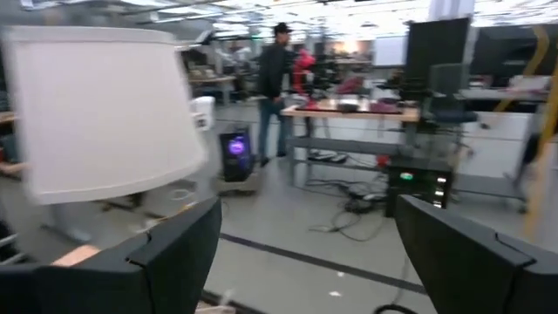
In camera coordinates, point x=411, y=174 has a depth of 2.27 metres.
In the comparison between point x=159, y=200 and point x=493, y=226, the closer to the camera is point x=493, y=226.
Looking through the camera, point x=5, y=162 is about 1.88 metres away.
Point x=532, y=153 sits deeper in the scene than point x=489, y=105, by 0.34 metres.
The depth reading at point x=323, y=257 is 1.98 metres.
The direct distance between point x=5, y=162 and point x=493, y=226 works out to 3.53 metres.
